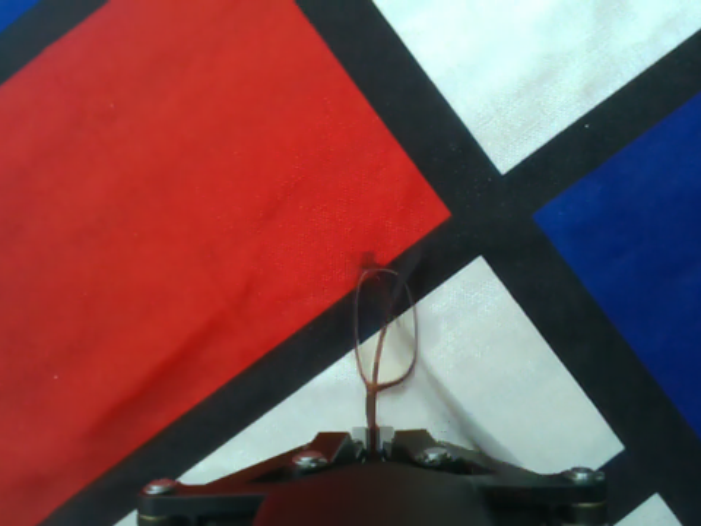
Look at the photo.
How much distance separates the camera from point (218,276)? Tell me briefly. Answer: Approximately 28.9 centimetres.
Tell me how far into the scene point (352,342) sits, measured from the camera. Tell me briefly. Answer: Its depth is about 28.0 centimetres.
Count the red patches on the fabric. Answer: One
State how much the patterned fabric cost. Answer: Can't tell from the photo
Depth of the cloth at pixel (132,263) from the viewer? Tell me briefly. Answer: Roughly 29.4 centimetres.
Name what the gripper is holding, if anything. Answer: A thin, looped copper-coloured wire
